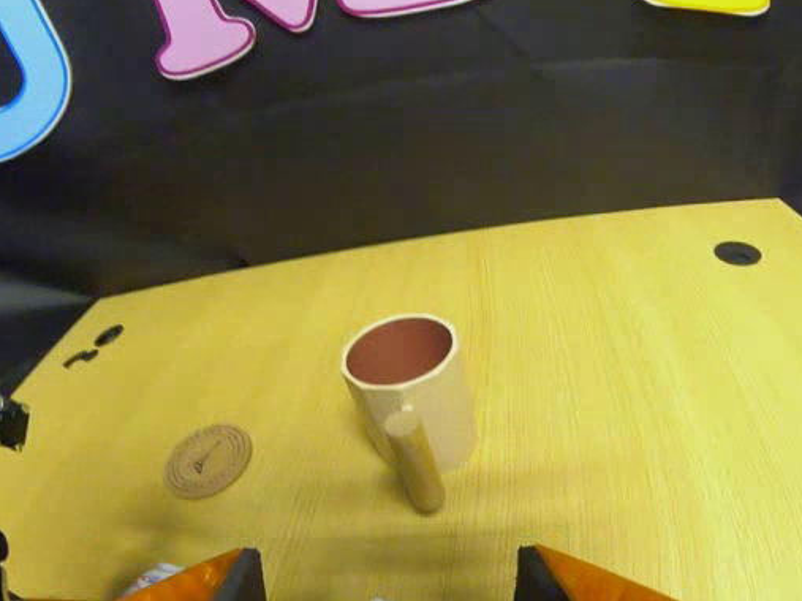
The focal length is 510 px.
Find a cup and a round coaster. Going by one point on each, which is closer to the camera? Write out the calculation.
Cup: at (402, 356), depth ≈ 36.1 cm
Round coaster: at (212, 454), depth ≈ 42.5 cm
Depths: 36.1 < 42.5
Closer to the camera: cup
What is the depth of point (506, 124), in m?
0.49
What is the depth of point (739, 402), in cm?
30.0
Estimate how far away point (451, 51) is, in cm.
43.3
